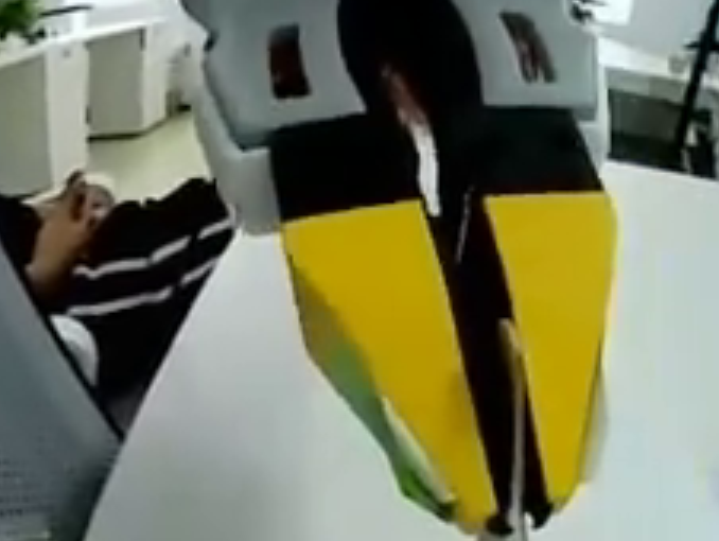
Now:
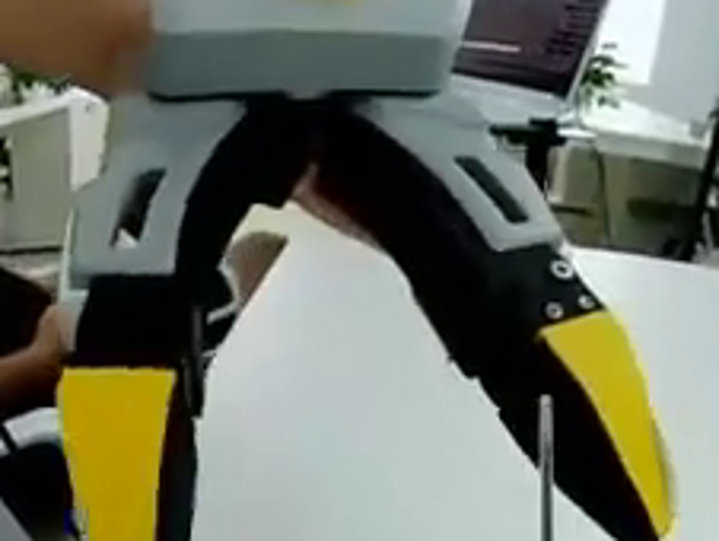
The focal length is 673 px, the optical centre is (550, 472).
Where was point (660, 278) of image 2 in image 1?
[652, 184]
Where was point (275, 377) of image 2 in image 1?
hidden
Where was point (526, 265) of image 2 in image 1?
moved
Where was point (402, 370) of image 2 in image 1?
hidden
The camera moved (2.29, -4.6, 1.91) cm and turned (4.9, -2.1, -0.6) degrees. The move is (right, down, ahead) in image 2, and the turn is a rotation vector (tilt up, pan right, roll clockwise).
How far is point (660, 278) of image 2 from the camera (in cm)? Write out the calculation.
Same point in image 1: (652, 184)
Lens distortion: too large to triangulate
Depth ≈ 62.8 cm
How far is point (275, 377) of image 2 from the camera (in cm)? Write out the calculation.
Same point in image 1: hidden, so can't triangulate
Depth ≈ 36.4 cm
